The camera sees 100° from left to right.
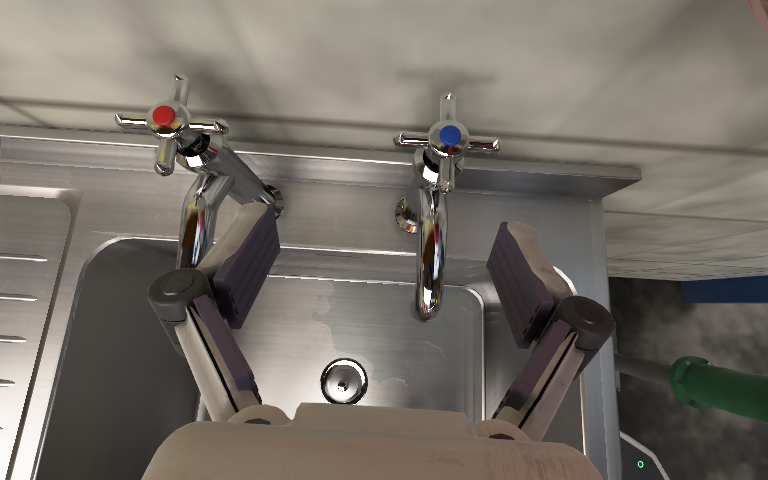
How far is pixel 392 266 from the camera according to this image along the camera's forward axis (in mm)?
468

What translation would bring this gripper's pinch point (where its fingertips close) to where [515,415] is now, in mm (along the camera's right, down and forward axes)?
(30, 42, -61)

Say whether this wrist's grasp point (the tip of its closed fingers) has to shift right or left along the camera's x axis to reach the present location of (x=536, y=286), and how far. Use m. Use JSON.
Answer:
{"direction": "right", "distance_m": 0.047}

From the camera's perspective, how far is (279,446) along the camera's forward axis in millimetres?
49

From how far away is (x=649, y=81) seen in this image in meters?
0.22

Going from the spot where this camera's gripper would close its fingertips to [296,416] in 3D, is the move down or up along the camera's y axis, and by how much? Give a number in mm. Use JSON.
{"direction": "down", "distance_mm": 32}

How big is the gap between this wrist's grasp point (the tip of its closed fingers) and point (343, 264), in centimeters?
34.7

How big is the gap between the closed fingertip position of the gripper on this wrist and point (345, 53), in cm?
14.5

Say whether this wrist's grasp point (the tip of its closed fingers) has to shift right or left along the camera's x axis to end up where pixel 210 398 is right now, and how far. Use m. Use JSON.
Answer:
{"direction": "left", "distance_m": 0.041}

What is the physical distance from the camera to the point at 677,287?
50.89 inches

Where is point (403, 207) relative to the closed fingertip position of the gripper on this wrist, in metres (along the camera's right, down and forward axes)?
(0.021, -0.035, 0.218)

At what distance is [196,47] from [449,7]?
16.5 centimetres

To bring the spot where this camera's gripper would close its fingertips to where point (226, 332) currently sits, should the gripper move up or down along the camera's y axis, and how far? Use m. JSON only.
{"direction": "down", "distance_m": 0.024}

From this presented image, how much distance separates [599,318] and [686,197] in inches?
18.75

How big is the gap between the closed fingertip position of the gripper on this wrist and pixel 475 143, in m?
0.11

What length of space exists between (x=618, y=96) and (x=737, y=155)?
0.18 meters

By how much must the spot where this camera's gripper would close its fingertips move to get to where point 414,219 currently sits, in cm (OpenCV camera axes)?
(3.2, -2.1, 21.2)

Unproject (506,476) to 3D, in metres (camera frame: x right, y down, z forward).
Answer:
(0.018, 0.035, 0.048)

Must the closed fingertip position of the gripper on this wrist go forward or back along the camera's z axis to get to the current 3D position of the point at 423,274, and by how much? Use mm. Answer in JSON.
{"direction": "forward", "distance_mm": 101}

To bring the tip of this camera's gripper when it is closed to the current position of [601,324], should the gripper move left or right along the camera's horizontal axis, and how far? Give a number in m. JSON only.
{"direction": "right", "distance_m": 0.060}
